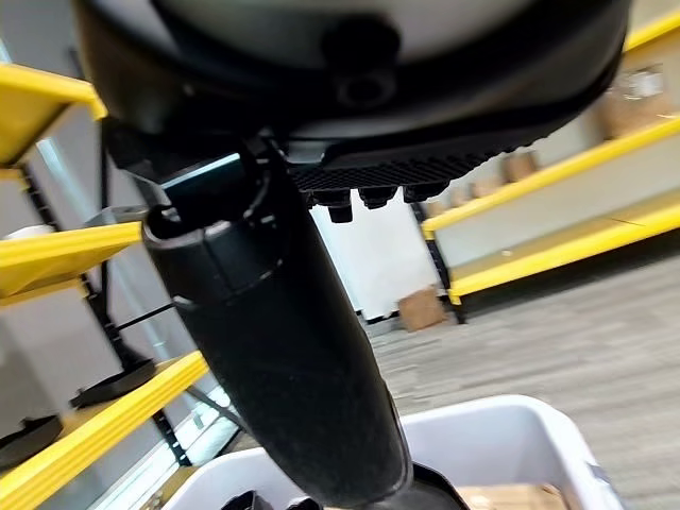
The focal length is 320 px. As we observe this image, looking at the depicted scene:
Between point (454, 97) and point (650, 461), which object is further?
point (650, 461)

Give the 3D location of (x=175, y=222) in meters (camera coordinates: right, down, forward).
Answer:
(-0.033, -0.009, 0.065)

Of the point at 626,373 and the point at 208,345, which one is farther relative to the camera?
the point at 626,373

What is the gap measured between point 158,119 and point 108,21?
14mm

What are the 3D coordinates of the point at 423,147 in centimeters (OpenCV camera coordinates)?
(1.6, -2.3, 6.0)

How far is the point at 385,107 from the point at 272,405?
0.229 ft

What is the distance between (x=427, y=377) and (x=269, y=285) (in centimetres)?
132.7

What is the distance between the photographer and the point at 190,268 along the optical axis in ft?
0.208

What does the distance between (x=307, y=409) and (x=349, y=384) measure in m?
0.012

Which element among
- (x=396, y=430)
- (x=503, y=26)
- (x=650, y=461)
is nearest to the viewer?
(x=503, y=26)

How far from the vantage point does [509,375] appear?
107.7 centimetres

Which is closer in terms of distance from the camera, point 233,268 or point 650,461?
point 233,268

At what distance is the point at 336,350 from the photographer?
0.255 ft

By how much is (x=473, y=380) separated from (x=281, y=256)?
4.079 ft

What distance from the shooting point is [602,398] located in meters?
0.832

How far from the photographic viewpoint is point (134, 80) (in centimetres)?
5.0

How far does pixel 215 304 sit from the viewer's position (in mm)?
67

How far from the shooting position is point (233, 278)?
0.211ft

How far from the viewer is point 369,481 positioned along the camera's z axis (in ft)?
0.318

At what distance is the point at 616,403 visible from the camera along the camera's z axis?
2.632 ft

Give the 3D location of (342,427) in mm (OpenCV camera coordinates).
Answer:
(1, 43, 85)

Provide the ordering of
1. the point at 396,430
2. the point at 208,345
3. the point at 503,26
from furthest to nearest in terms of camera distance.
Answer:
the point at 396,430, the point at 208,345, the point at 503,26

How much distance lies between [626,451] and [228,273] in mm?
987
